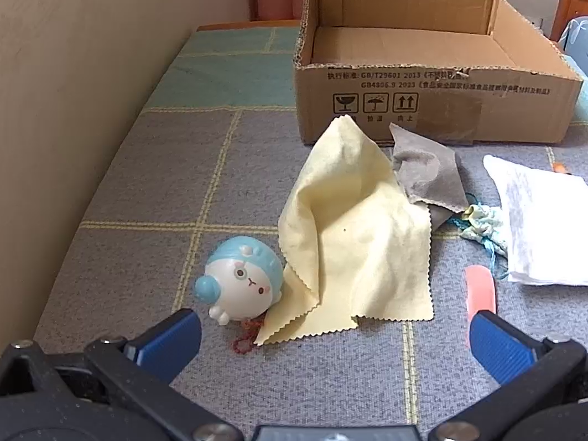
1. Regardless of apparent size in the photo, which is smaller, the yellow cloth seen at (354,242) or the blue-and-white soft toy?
the blue-and-white soft toy
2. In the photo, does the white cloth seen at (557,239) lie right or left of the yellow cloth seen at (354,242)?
right
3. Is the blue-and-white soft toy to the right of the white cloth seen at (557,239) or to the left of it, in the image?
left
